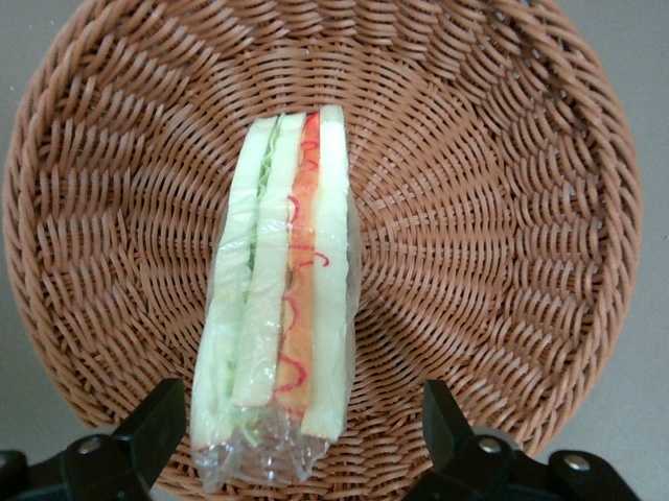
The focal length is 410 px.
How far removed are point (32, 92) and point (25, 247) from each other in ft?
0.235

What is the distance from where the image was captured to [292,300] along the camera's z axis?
5.52 inches

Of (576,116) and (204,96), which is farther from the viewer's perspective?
(204,96)

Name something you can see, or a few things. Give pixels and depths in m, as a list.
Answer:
- sandwich [281,293]: 0.141 m

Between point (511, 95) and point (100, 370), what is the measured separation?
0.828 ft

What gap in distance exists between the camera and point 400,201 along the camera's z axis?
22.7 centimetres

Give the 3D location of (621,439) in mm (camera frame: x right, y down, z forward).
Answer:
(183, 119, 260)

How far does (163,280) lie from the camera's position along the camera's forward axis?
0.776 feet

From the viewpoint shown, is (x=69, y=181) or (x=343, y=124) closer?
(x=343, y=124)

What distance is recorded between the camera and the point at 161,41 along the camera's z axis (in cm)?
19.2

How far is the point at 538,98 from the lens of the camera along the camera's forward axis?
0.607ft

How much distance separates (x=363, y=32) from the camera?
0.206m

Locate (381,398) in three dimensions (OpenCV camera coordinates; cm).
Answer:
(2.6, 8.6, 24.4)

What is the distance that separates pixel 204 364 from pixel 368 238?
12.2 centimetres

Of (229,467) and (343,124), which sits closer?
(229,467)

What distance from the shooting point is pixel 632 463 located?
26.3 cm

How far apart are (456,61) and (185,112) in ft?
0.476

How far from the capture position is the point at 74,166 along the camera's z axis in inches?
7.98
